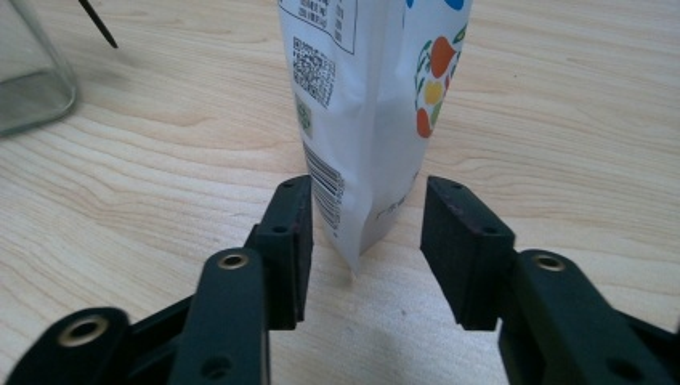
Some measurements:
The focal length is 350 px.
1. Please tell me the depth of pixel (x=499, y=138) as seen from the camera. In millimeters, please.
200 mm
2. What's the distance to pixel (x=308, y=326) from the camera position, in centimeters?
13.3 cm
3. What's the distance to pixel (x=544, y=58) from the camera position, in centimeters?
25.4 cm
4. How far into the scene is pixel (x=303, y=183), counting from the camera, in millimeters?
101 mm
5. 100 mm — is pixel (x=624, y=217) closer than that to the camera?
nope
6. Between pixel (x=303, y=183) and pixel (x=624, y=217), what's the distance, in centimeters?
16.2 cm
